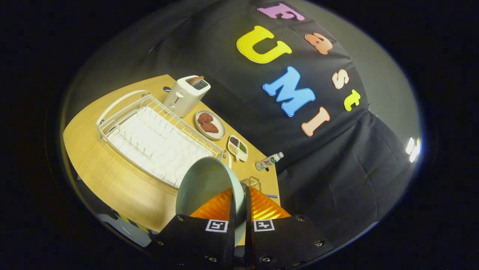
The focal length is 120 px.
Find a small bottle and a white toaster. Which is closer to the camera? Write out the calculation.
Small bottle: pixel (269, 161), depth ≈ 70.1 cm
White toaster: pixel (185, 95), depth ≈ 41.5 cm
Comparison: 41.5 < 70.1
Answer: white toaster
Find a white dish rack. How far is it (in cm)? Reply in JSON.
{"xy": [149, 135], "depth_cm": 35.6}
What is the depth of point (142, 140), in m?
0.318
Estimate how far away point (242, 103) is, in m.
0.851
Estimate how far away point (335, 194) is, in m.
0.712
